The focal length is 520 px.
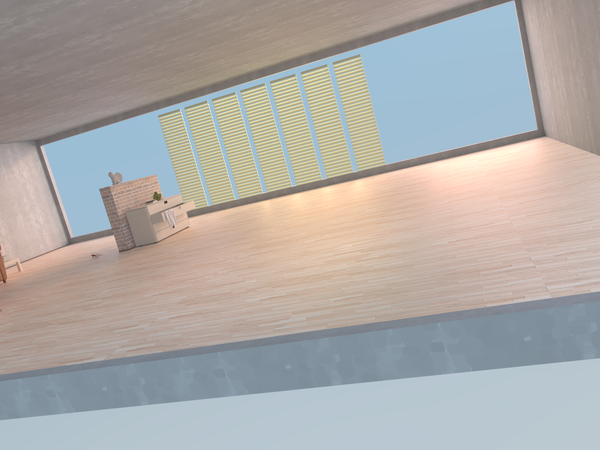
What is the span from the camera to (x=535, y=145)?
26.5ft

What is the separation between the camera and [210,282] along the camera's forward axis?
463 centimetres

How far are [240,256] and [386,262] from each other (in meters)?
2.04

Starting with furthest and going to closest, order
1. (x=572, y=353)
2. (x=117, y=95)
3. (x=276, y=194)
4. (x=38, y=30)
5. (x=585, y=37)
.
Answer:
(x=276, y=194), (x=117, y=95), (x=585, y=37), (x=38, y=30), (x=572, y=353)

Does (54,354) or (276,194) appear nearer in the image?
(54,354)

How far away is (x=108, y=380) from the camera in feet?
8.98

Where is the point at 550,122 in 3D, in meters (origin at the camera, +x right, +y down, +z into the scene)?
(3.97, -1.62, 8.24)

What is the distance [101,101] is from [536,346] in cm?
843

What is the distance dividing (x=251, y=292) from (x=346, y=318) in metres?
1.22

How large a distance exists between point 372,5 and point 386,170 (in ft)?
11.6

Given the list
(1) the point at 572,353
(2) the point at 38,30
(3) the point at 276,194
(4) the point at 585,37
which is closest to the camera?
(1) the point at 572,353

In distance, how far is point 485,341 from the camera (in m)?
2.16

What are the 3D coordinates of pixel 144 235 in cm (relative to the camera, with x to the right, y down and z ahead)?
(-249, 17, 831)

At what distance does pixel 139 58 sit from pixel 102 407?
484 cm

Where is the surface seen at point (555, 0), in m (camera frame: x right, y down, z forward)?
(3.12, -2.74, 6.36)

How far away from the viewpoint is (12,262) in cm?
919

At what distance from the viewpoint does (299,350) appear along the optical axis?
2.40 metres

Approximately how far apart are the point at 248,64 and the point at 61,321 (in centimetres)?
580

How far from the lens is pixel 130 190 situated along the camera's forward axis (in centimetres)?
864

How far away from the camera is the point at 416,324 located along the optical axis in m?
2.24

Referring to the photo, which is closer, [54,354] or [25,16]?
[54,354]

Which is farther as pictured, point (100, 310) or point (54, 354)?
point (100, 310)

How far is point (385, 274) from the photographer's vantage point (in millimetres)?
3529
